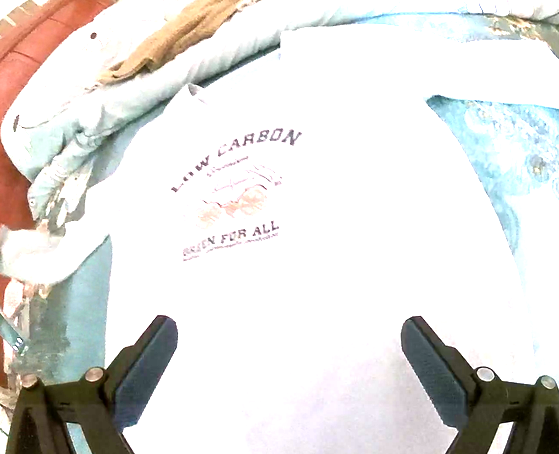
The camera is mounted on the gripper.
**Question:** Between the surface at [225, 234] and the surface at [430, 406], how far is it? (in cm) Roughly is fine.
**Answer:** Roughly 18 cm.

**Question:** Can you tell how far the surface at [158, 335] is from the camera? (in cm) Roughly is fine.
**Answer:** I'd estimate 9 cm.

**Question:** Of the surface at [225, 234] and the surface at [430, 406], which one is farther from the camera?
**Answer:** The surface at [225, 234], I'd say.

